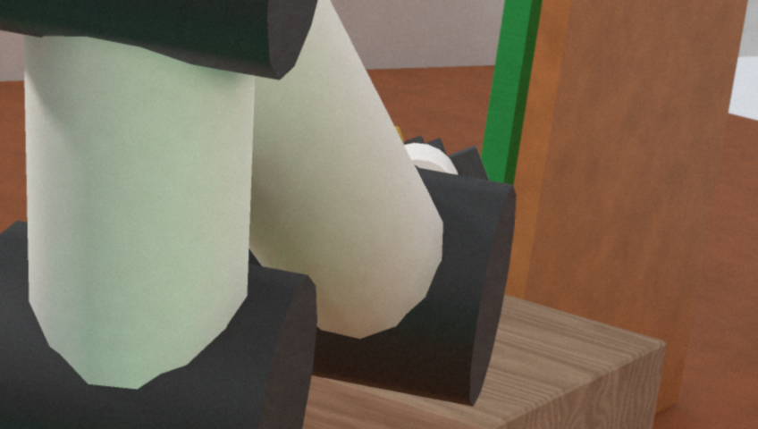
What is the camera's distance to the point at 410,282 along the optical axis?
1354 mm

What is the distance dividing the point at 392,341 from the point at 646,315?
2.274 meters

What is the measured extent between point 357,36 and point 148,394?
4.331 m

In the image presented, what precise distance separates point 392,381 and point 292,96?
0.318m

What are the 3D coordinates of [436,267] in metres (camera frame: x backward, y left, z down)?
(-1.378, -0.026, 0.024)

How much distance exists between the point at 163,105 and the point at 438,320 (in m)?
0.378

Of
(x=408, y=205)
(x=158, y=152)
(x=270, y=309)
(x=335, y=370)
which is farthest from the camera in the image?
(x=335, y=370)

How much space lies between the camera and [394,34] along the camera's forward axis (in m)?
5.467

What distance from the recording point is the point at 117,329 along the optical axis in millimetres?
1085

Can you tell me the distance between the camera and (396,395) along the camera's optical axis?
285.3 cm

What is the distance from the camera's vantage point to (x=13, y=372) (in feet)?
3.633

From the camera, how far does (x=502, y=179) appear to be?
3510mm

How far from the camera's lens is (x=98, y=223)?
105.7 centimetres

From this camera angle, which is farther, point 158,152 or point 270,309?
point 270,309

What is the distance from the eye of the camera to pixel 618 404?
3073 mm

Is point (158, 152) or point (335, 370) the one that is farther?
point (335, 370)

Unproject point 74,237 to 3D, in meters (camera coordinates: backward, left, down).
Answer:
(-1.066, 0.107, 0.008)

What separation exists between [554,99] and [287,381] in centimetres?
212.5

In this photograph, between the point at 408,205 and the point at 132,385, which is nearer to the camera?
the point at 132,385

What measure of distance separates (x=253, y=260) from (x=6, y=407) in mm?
298

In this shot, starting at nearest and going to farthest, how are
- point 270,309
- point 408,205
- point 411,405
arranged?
point 270,309
point 408,205
point 411,405

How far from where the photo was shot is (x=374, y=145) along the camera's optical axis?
122.4cm

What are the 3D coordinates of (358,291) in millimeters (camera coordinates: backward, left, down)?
(-1329, 9, 34)
